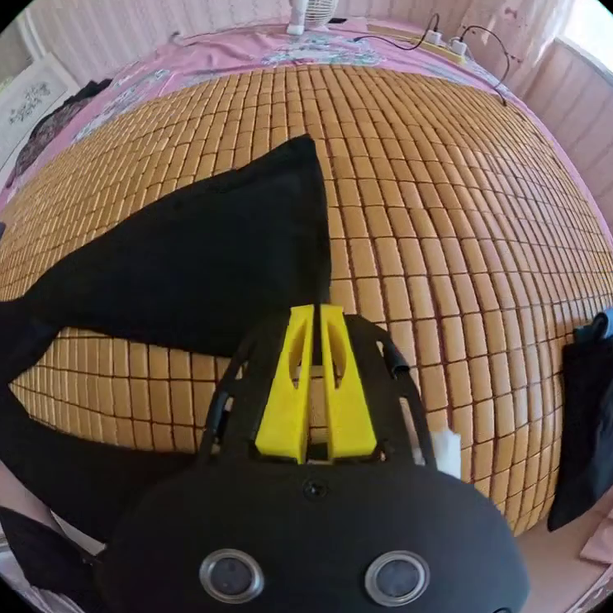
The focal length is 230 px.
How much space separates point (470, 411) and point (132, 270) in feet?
1.103

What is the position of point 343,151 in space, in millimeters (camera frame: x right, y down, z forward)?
(40, -177, 229)

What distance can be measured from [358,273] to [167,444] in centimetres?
21.9

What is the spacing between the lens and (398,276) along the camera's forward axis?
18.5 centimetres

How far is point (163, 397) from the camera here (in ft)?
0.547

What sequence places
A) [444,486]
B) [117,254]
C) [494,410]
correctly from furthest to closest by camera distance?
[117,254], [494,410], [444,486]

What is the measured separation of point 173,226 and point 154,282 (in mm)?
59

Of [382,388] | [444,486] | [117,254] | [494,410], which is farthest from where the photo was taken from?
[117,254]

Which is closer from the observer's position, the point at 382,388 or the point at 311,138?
the point at 382,388

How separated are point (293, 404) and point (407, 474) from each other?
1.57 inches

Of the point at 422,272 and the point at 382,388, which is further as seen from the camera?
the point at 422,272

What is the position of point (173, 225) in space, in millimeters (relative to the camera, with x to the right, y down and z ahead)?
(-135, -82, 205)

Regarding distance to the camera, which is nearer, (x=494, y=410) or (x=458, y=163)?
(x=494, y=410)

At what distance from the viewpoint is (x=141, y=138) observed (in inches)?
10.86

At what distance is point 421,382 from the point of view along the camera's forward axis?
6.36 inches

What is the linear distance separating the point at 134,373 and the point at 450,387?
0.272 metres

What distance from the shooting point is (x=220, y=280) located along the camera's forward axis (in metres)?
0.188

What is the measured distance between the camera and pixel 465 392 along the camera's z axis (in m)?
0.155

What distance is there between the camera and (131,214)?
22.3 centimetres

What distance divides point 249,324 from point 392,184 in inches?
7.77

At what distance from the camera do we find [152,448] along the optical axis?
6.10 inches

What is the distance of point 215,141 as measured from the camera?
24.9 centimetres

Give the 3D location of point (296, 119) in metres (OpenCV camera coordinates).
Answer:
(-0.016, -0.252, 0.253)
